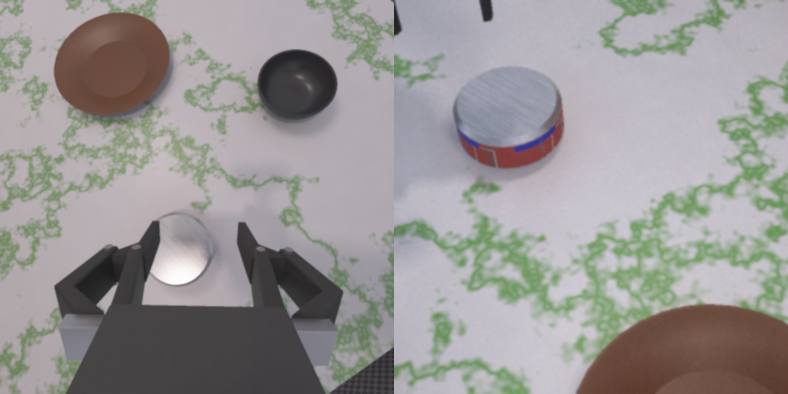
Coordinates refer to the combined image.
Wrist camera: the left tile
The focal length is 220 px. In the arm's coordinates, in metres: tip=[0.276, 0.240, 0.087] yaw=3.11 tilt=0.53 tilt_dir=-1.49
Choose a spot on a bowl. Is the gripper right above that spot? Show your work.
Bowl: at (296, 84)
Spot straight below the gripper: (203, 235)
Offset right in the image ≈ 0.130 m
Offset up in the image ≈ 0.217 m
Image right, in the arm's axes = (cos(yaw), sin(yaw)) = (cos(3.11), sin(3.11)) = (-1.000, 0.032)
Image up, in the arm's axes = (-sin(yaw), cos(yaw)) = (-0.032, -1.000)
Move = offset right × image right + offset up × image up = 0.130 × (-1.000, 0.032) + 0.217 × (-0.032, -1.000) = (-0.137, -0.213) m
Target = tip + move = (0.276, 0.240) + (-0.137, -0.213) = (0.139, 0.027) m
Distance to move = √((-0.137)² + (-0.213)²) = 0.253 m
Lined up (within 0.02 m)? 0.253 ≥ 0.02, so no
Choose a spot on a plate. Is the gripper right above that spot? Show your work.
Plate: at (111, 63)
Spot straight below the gripper: (203, 235)
Offset right in the image ≈ -0.151 m
Offset up in the image ≈ 0.267 m
Image right, in the arm's axes = (cos(yaw), sin(yaw)) = (cos(3.11), sin(3.11)) = (-1.000, 0.032)
Image up, in the arm's axes = (-sin(yaw), cos(yaw)) = (-0.032, -1.000)
Move = offset right × image right + offset up × image up = -0.151 × (-1.000, 0.032) + 0.267 × (-0.032, -1.000) = (0.142, -0.272) m
Target = tip + move = (0.276, 0.240) + (0.142, -0.272) = (0.418, -0.032) m
Distance to move = √(0.142² + (-0.272)²) = 0.307 m
Lined up (within 0.02 m)? 0.307 ≥ 0.02, so no
